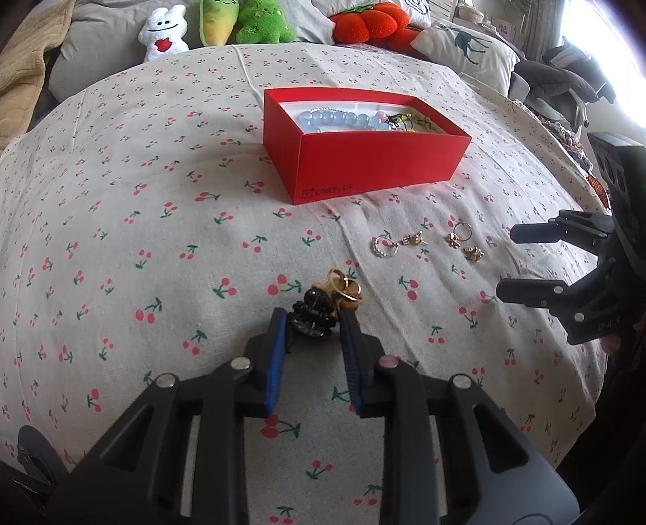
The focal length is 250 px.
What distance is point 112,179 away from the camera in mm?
165

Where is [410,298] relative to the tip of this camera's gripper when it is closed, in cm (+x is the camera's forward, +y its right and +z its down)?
(0.8, 5.9, -0.8)

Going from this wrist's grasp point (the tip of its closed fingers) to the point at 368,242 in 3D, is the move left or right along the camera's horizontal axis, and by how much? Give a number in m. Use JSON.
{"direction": "right", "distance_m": 0.037}

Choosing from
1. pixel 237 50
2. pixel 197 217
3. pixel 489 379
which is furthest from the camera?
pixel 237 50

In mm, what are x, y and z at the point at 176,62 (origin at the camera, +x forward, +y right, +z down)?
(281, -231, -327)

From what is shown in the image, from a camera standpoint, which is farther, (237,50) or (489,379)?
(237,50)

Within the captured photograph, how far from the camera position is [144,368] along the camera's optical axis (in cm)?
9.6

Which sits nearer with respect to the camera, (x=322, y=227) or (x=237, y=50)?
(x=322, y=227)

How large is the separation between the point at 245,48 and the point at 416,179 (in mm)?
402

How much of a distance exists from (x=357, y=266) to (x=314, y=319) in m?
0.049

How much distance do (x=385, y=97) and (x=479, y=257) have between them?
185 mm

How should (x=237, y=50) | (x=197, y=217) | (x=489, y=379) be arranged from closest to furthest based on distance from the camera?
(x=489, y=379) → (x=197, y=217) → (x=237, y=50)

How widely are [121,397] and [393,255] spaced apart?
7.28 inches

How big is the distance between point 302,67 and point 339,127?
262 mm

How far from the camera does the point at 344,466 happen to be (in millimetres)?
81

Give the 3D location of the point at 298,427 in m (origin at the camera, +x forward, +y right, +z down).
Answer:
(0.092, -0.006, 0.078)

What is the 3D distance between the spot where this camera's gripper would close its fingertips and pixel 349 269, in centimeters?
3.8

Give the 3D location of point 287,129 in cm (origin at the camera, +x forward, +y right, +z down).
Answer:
(14.8, -1.6, -8.1)

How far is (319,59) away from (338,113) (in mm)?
290

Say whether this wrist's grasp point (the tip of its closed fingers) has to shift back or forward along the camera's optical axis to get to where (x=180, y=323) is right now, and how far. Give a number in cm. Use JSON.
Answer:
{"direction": "back", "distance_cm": 1.9}

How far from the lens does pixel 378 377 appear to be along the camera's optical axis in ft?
0.237

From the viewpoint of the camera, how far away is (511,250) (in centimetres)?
17.1

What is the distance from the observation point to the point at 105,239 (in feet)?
0.429

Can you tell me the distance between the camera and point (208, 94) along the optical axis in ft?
0.896

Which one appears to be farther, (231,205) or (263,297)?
(231,205)

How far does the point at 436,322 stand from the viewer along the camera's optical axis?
13.1cm

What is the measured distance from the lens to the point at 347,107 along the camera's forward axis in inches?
8.09
